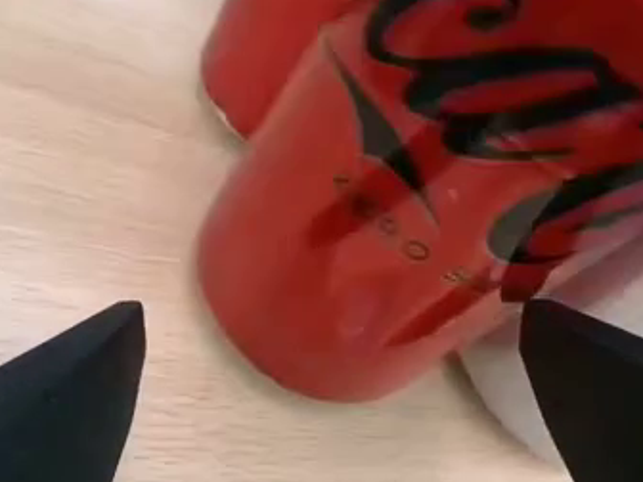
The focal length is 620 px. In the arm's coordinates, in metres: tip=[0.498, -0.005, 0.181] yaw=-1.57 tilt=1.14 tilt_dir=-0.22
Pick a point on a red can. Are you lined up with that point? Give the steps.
Red can: at (441, 155)
Where the gripper would land if lowered straight down: (254, 402)
Gap right in the image: about -0.002 m
Gap up in the image: about 0.010 m
Image right, in the arm's axes = (cos(yaw), sin(yaw)) = (cos(-1.57), sin(-1.57)) = (0.001, -1.000)
Image up, in the arm's axes = (-sin(yaw), cos(yaw)) = (1.000, 0.001)
Move = gap right * image right + gap up * image up = -0.002 * (0.001, -1.000) + 0.010 * (1.000, 0.001) = (0.010, 0.002) m
Target = tip + move = (0.498, -0.005) + (0.010, 0.002) = (0.508, -0.003) m
Length of the move = sqrt(0.010^2 + 0.002^2) = 0.010 m
Lined up (within 0.02 m)? 0.010 < 0.02, so yes
